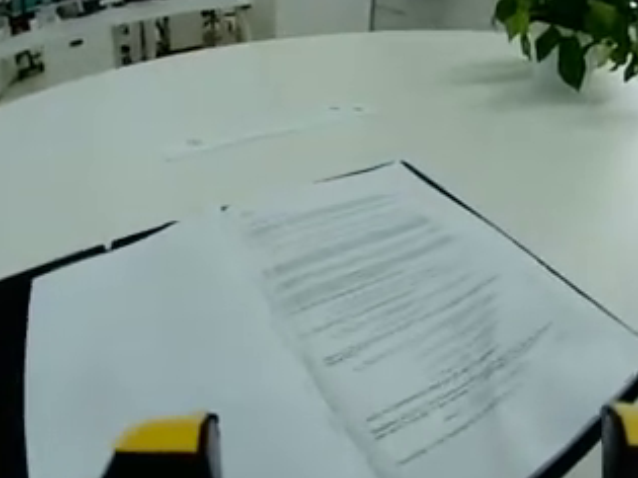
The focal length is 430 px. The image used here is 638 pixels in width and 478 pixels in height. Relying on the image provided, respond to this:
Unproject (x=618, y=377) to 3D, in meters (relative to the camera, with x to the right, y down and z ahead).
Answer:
(0.170, 0.086, 0.194)

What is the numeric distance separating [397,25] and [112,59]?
2.49 meters

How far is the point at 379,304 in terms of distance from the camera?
26.4 centimetres

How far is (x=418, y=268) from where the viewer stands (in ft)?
0.95

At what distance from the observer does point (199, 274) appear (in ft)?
0.98

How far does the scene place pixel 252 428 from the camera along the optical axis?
202 millimetres

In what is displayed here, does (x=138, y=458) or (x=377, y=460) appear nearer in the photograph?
(x=138, y=458)

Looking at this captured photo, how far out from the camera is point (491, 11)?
2531mm

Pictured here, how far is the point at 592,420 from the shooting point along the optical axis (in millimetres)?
179

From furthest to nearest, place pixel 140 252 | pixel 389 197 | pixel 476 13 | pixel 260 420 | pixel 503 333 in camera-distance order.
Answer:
pixel 476 13 → pixel 389 197 → pixel 140 252 → pixel 503 333 → pixel 260 420

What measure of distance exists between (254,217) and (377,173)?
131 mm

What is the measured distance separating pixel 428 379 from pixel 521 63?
3.032 ft

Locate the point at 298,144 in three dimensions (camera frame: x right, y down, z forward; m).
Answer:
(-0.025, -0.107, 0.482)

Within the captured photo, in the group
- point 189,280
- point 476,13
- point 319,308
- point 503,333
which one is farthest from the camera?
point 476,13

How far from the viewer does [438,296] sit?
0.27 m

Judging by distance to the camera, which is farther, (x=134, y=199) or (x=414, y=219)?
(x=134, y=199)

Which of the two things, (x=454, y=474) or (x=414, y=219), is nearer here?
(x=454, y=474)

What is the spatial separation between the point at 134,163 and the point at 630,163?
2.067ft

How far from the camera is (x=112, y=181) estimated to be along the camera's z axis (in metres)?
0.43

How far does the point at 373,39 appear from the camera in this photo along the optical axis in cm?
102.6

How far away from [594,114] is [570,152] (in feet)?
0.75

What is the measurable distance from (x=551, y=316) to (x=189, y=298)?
240 millimetres

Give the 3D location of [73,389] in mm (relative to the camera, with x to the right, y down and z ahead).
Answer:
(-158, 93, 223)
